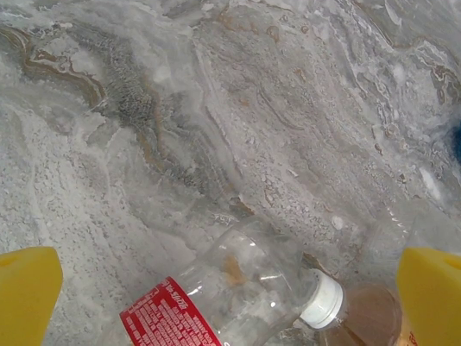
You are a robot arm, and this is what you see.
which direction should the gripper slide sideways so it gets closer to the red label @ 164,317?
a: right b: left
b

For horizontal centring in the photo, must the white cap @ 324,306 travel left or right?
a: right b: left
b

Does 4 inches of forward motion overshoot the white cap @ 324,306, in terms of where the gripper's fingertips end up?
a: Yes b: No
a

